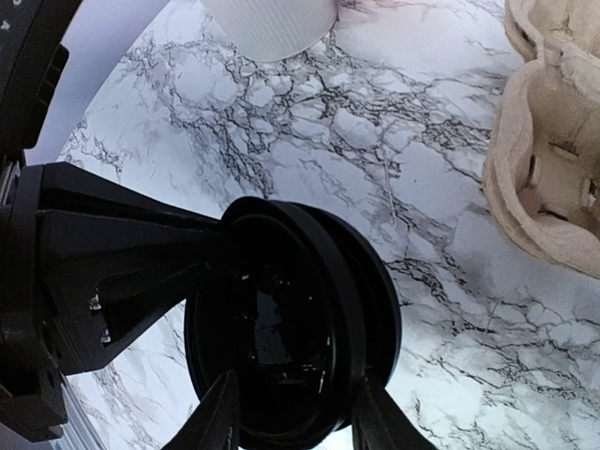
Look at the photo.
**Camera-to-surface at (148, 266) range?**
9.5 cm.

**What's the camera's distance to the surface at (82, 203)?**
9.2 cm.

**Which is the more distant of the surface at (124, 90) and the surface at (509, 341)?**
The surface at (124, 90).

